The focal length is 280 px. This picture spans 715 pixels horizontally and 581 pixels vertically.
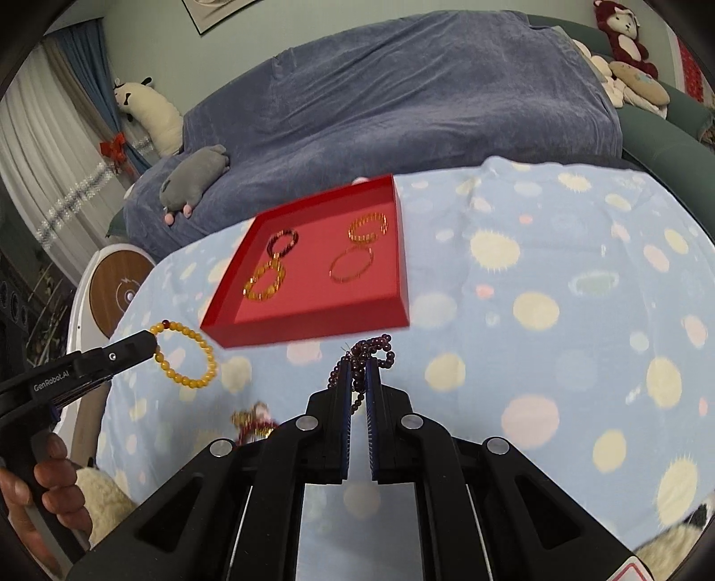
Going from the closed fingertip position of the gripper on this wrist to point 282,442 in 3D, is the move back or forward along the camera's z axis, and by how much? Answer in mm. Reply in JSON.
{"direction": "back", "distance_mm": 59}

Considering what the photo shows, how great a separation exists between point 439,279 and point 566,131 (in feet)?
3.02

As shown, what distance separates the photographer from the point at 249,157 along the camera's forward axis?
1.22m

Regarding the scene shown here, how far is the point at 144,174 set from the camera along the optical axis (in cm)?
112.2

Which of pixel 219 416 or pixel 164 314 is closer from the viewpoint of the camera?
pixel 219 416

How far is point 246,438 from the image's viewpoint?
236 mm

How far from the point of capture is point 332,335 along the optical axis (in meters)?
0.28

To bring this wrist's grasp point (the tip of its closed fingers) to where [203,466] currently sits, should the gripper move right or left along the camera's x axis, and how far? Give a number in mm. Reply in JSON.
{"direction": "left", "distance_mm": 43}

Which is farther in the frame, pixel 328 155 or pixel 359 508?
pixel 328 155

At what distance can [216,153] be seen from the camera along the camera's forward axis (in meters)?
1.14

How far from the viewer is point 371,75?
933 mm

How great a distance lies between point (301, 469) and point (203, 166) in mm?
1423

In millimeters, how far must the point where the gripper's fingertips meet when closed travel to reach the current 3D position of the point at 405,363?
118

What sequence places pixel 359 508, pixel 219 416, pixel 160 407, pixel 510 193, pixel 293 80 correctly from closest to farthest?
pixel 359 508, pixel 219 416, pixel 160 407, pixel 510 193, pixel 293 80

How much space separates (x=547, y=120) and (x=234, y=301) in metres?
1.07

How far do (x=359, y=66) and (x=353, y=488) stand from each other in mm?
1428

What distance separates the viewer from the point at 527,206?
0.32m

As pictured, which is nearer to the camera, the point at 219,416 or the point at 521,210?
the point at 219,416

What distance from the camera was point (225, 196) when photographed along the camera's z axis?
97.9 centimetres

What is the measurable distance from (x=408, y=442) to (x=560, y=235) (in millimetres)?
322

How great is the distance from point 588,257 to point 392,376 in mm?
259

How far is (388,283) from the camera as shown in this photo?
1.010 ft

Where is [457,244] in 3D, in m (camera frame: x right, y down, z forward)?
(0.116, -0.067, 0.308)

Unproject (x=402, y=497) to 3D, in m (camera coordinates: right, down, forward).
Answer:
(0.032, 0.144, 0.165)

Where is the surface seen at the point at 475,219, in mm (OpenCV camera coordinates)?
(146, -102, 316)

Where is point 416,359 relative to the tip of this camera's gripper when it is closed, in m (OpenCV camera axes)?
(0.049, 0.016, 0.108)

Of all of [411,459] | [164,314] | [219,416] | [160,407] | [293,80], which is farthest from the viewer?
[293,80]
